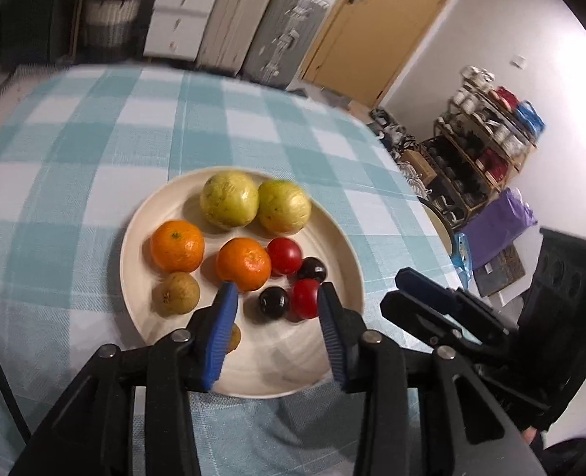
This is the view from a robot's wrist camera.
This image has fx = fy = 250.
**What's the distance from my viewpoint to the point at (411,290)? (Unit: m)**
0.180

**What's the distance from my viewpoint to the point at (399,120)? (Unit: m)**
2.183

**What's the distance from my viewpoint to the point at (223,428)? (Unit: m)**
0.131

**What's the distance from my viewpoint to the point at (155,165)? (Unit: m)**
0.224

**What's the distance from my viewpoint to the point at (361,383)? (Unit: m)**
0.068

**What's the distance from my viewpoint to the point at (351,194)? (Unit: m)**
0.343

